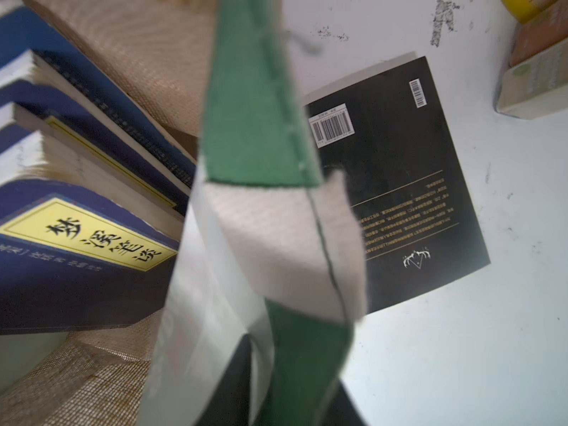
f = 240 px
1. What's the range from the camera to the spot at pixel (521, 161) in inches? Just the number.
10.4
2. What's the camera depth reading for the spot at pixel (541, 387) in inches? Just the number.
10.9
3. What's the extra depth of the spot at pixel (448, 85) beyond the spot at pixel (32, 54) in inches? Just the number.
7.2
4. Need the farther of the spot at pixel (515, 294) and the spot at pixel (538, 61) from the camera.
spot at pixel (515, 294)
